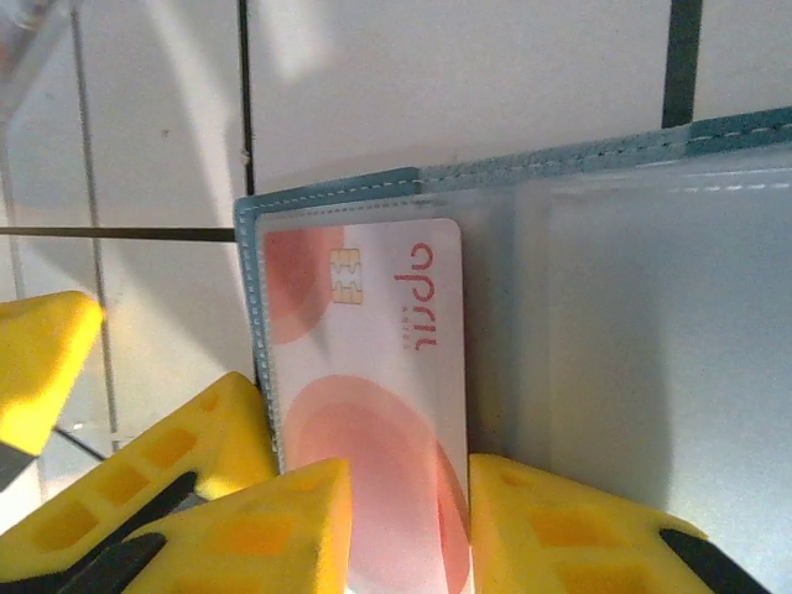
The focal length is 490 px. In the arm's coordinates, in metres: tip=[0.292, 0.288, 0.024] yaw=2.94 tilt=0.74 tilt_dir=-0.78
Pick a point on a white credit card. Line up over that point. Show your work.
White credit card: at (373, 335)
Going straight down, the gripper lands at: (411, 479)
Offset right in the image ≈ -0.008 m
Offset up in the image ≈ 0.027 m
Image right, in the arm's axes = (cos(yaw), sin(yaw)) = (cos(2.94), sin(2.94)) = (-0.980, 0.200)
Image up, in the arm's axes = (-sin(yaw), cos(yaw)) = (-0.200, -0.980)
Move = offset right × image right + offset up × image up = -0.008 × (-0.980, 0.200) + 0.027 × (-0.200, -0.980) = (0.002, -0.028) m
Goal = tip + move = (0.292, 0.288) + (0.002, -0.028) = (0.294, 0.260) m
Length of the move = √(0.002² + (-0.028)²) = 0.028 m
Lined up already (within 0.02 m)? 0.028 ≥ 0.02, so no
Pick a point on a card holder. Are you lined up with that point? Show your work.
Card holder: at (619, 311)
Going straight down, the gripper lands at: (411, 479)
Offset right in the image ≈ 0.035 m
Offset up in the image ≈ 0.034 m
Image right, in the arm's axes = (cos(yaw), sin(yaw)) = (cos(2.94), sin(2.94)) = (-0.980, 0.200)
Image up, in the arm's axes = (-sin(yaw), cos(yaw)) = (-0.200, -0.980)
Move = offset right × image right + offset up × image up = 0.035 × (-0.980, 0.200) + 0.034 × (-0.200, -0.980) = (-0.041, -0.026) m
Goal = tip + move = (0.292, 0.288) + (-0.041, -0.026) = (0.251, 0.262) m
Length of the move = √((-0.041)² + (-0.026)²) = 0.049 m
Lined up (within 0.02 m)? 0.049 ≥ 0.02, so no
